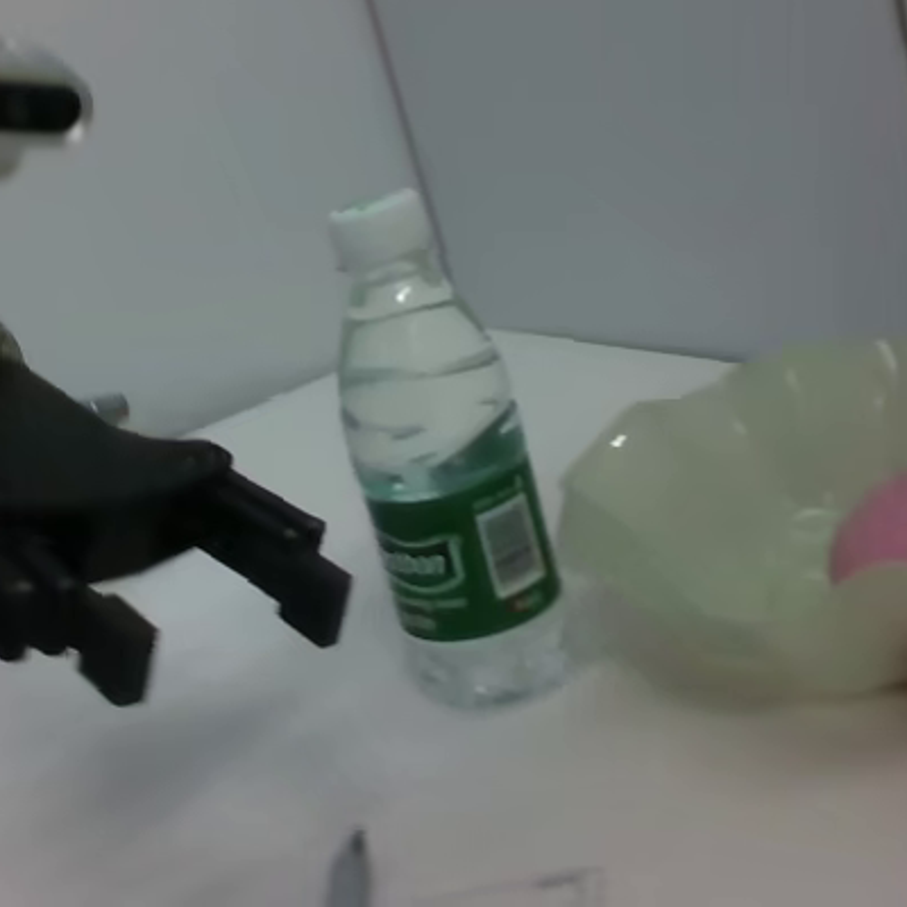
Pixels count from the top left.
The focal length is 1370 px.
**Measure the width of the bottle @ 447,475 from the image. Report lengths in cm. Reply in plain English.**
5.8 centimeters

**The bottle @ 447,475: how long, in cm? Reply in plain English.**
It comes to about 17.6 centimeters.

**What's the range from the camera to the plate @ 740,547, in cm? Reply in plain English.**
51.9 centimeters, roughly.

